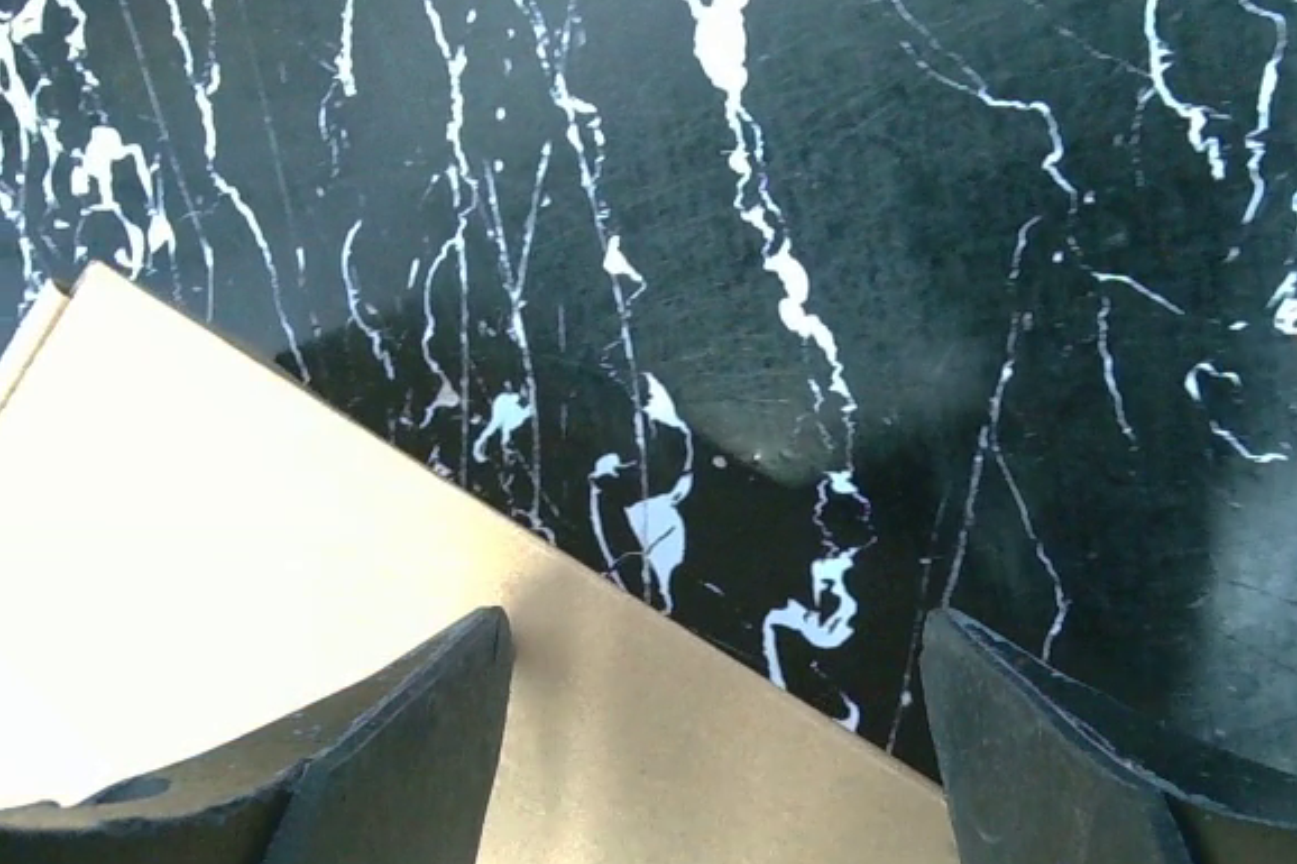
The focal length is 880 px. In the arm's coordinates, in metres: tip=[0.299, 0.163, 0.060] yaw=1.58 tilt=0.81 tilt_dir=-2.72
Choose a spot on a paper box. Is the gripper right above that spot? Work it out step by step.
Paper box: at (335, 620)
Where the gripper would land: (714, 631)
Gap right in the picture ≈ -0.068 m
Gap up in the picture ≈ 0.000 m
Picture right, in the arm's axes = (cos(yaw), sin(yaw)) = (cos(1.58), sin(1.58)) = (-0.009, 1.000)
Picture up, in the arm's axes = (-sin(yaw), cos(yaw)) = (-1.000, -0.009)
Move = gap right × picture right + gap up × picture up = -0.068 × (-0.009, 1.000) + 0.000 × (-1.000, -0.009) = (0.001, -0.068) m
New position = tip + move = (0.299, 0.163) + (0.001, -0.068) = (0.300, 0.095) m
Distance to move = √(0.001² + (-0.068)²) = 0.068 m
Lined up (within 0.02 m)? 0.068 ≥ 0.02, so no
